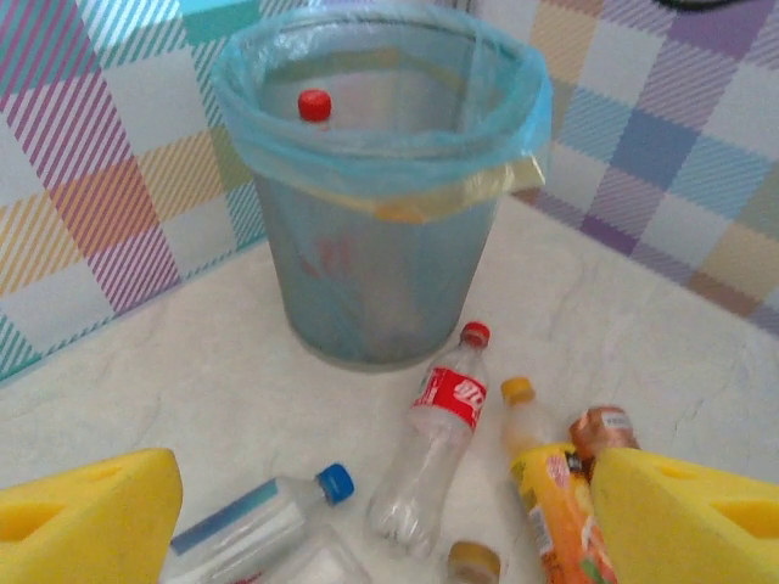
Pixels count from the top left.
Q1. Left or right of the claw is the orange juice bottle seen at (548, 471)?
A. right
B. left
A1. A.

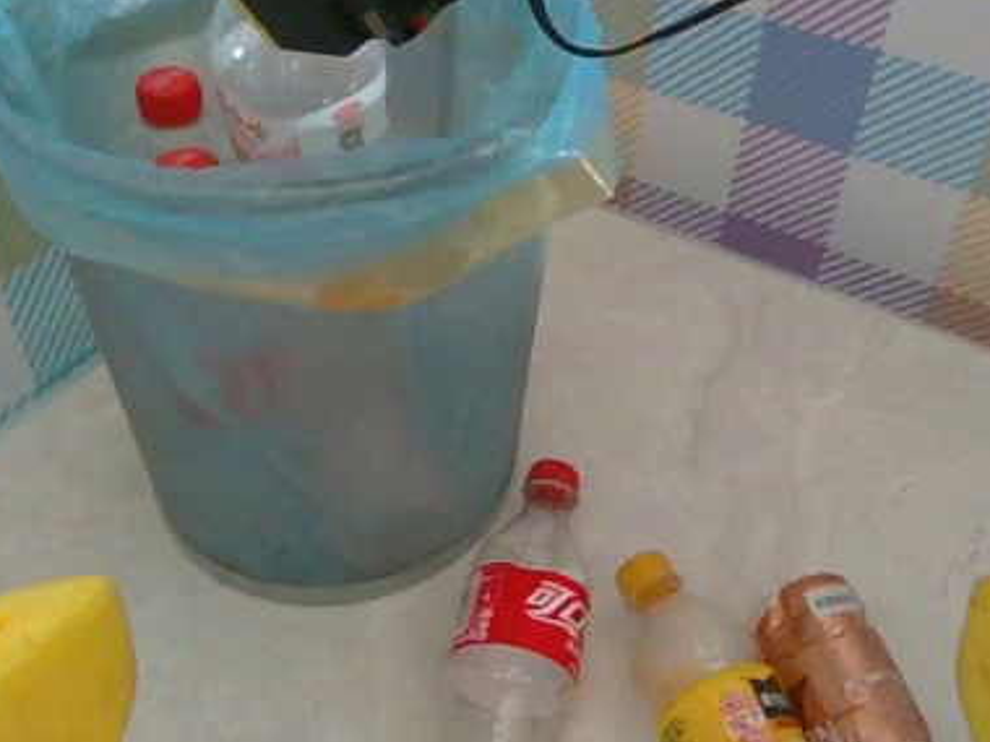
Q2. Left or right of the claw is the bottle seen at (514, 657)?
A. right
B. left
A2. B.

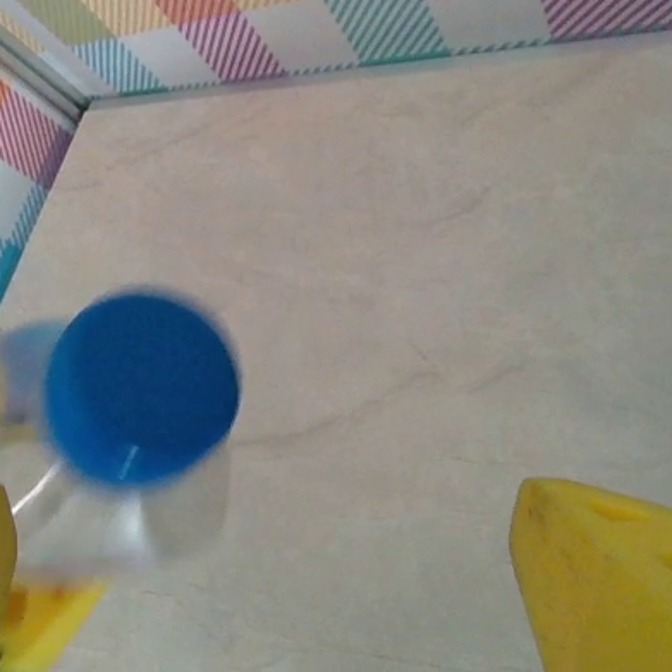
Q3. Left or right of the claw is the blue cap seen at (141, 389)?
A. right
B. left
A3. B.

